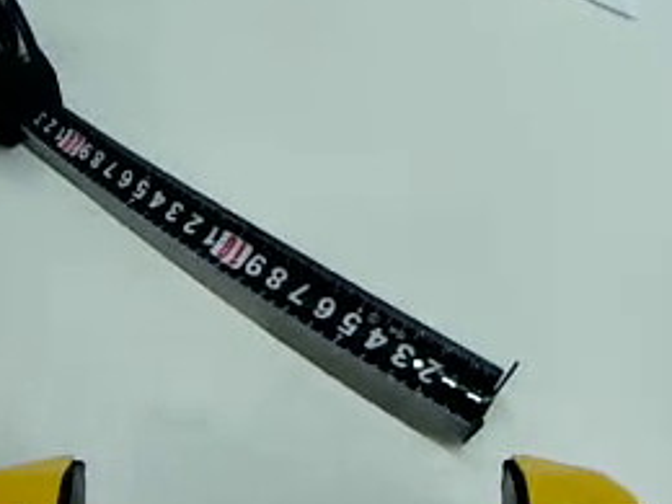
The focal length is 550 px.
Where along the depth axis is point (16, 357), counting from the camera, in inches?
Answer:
roughly 7.0 inches
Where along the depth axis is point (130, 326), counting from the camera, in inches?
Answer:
roughly 7.4 inches
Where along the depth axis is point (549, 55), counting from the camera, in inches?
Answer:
roughly 10.9 inches
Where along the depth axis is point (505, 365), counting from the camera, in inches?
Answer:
roughly 7.2 inches
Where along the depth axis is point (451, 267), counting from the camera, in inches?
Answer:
roughly 8.1 inches
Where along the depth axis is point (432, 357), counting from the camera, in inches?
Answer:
roughly 6.6 inches
